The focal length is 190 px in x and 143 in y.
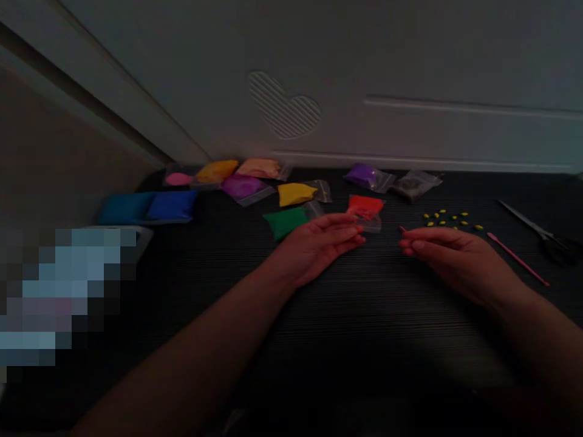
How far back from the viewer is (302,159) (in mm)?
338

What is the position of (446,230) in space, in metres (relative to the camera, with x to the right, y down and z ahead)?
(0.142, 0.015, 0.146)

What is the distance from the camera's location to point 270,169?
330 mm

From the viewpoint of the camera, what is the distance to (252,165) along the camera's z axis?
1.114 feet

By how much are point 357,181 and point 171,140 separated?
0.918 feet

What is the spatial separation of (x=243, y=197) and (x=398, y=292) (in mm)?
282

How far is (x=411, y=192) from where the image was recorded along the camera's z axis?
0.853 feet

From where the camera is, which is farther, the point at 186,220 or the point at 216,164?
the point at 216,164

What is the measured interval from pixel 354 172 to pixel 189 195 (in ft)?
0.80

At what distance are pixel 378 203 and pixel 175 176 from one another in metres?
0.32

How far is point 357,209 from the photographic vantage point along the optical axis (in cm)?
26.3

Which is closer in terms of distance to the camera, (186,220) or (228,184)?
(186,220)

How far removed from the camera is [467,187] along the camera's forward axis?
248mm

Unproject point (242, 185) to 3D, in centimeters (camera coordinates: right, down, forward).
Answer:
(-6.9, -6.7, 33.9)

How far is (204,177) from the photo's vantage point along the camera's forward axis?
334mm

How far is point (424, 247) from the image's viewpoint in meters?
0.15

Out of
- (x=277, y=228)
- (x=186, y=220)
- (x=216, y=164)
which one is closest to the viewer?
(x=277, y=228)

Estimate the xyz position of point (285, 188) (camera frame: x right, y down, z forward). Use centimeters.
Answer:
(-0.7, -6.2, 31.7)

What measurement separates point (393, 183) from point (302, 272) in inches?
8.71

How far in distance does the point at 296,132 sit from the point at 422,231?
9.73 inches

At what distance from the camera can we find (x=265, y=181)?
0.34 meters

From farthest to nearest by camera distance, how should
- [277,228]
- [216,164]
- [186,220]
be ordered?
[216,164] > [186,220] > [277,228]
